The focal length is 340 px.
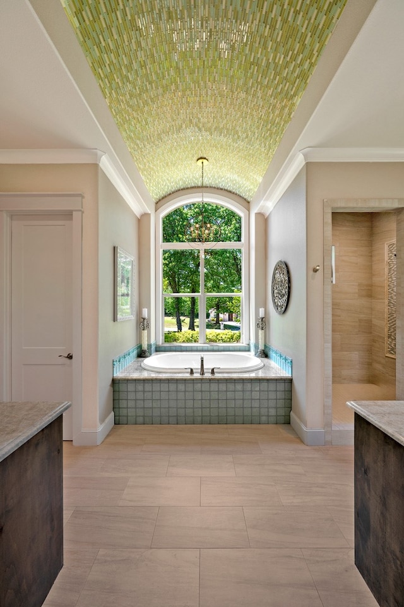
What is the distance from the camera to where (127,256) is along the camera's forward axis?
13.8 ft

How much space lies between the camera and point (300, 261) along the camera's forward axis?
3252 millimetres

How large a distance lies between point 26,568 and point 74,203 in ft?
8.67

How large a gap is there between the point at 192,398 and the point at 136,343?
1539mm

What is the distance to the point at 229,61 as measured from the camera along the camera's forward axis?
257 centimetres

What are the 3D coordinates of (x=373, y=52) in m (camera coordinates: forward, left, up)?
(1.79, -0.91, 1.33)

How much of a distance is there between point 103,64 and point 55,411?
223 centimetres

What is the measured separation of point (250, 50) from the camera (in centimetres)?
238

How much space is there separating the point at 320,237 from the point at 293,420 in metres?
1.81

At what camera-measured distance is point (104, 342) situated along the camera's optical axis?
3.26 meters

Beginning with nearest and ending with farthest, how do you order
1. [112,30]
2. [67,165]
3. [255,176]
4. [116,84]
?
[112,30] < [116,84] < [67,165] < [255,176]

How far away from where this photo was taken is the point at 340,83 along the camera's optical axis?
2043 mm

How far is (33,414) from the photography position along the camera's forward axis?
142 centimetres

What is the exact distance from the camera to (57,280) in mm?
3162

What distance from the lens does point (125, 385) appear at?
353 cm

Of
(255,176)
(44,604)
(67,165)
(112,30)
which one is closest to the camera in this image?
(44,604)

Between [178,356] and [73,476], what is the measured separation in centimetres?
249

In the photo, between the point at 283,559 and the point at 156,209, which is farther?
the point at 156,209

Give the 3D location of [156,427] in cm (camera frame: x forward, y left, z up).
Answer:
(345, 47, -127)

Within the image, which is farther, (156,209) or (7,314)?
(156,209)

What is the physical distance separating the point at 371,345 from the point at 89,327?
12.4 feet

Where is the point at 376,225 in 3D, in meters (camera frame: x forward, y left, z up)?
(4.62, -2.39, 1.07)
